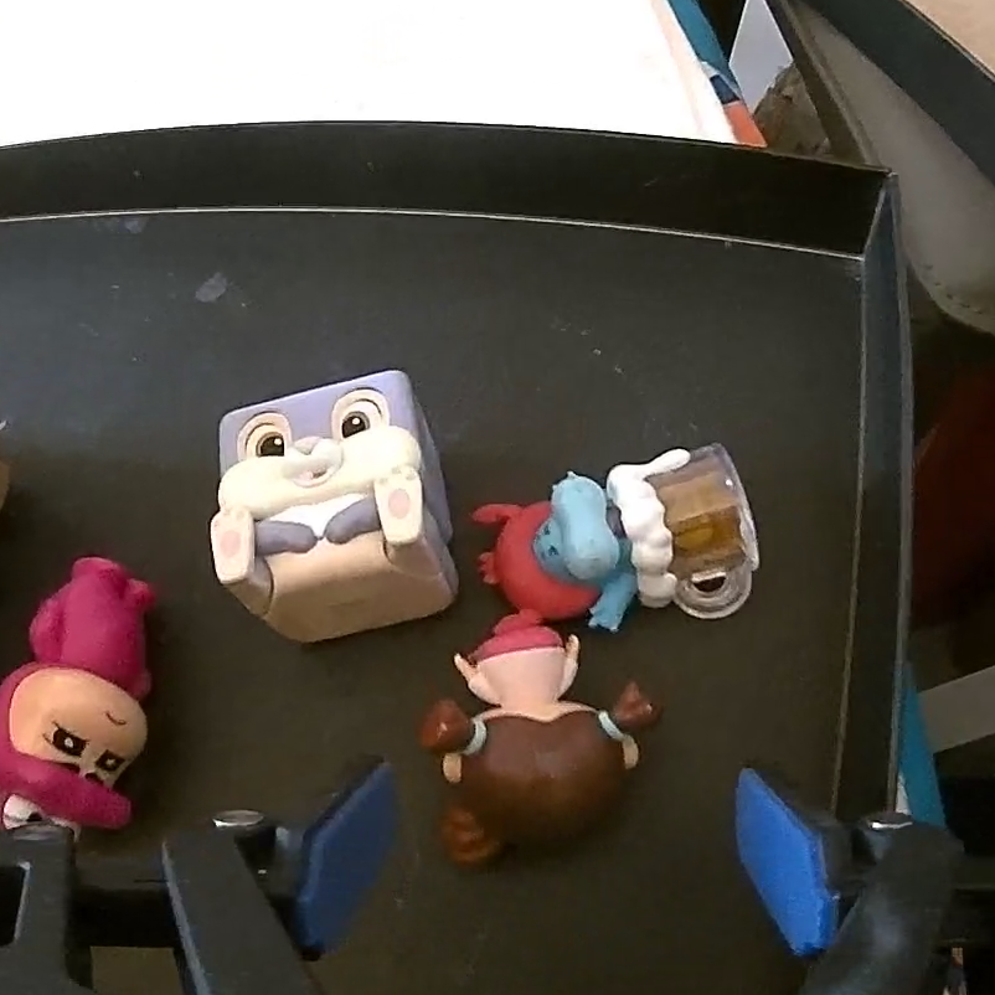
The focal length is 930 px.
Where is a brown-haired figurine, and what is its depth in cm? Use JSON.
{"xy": [539, 768], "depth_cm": 16.8}
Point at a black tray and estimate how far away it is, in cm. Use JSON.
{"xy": [581, 298], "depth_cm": 23.9}
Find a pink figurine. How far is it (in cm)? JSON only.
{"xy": [63, 723], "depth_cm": 17.0}
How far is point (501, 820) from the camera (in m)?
0.17
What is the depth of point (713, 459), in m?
0.19
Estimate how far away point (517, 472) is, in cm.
22.0
